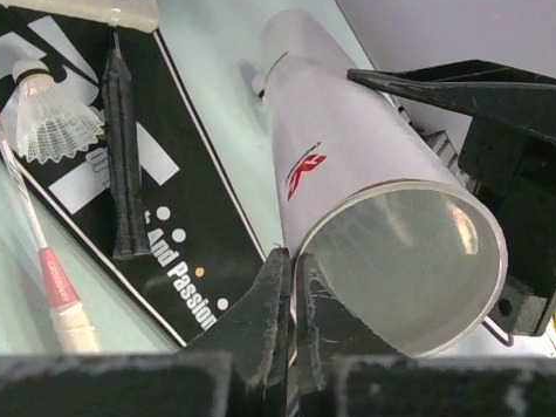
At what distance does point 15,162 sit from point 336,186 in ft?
1.076

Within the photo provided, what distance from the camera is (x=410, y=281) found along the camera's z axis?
0.171 meters

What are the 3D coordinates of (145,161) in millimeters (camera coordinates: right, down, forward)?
(-117, -43, 455)

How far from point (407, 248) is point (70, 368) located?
0.149 meters

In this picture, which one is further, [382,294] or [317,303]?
[382,294]

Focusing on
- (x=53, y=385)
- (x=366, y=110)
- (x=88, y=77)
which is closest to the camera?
(x=53, y=385)

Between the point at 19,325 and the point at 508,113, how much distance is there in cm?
36.6

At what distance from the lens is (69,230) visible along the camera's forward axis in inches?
16.33

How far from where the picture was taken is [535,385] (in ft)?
0.105

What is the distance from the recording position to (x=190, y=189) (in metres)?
0.477

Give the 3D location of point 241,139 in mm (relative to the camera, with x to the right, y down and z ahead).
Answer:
(-39, -76, 559)

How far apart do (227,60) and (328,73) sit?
34.5 cm

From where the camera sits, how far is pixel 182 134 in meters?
0.485

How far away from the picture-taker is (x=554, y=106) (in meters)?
0.196

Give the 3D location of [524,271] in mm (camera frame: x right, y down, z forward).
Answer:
(112, 28, 222)

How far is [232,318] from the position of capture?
9.4cm

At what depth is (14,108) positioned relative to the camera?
1.326 ft

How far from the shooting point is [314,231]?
139 mm

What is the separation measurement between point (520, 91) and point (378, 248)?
9.8cm

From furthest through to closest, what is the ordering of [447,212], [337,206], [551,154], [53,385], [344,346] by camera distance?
[551,154] > [447,212] > [337,206] > [344,346] > [53,385]

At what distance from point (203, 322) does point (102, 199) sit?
141mm

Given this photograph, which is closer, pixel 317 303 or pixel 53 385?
pixel 53 385
